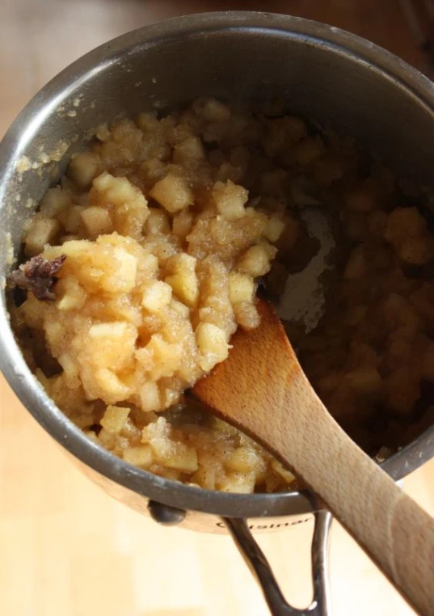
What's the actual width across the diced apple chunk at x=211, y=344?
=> 1.1 cm
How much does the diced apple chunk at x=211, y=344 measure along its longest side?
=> 1.7 cm
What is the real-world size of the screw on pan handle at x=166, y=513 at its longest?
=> 1.3 cm
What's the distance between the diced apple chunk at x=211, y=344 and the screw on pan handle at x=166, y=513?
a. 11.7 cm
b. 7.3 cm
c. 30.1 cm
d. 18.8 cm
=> b
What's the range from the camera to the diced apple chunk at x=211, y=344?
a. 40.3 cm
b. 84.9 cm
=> a
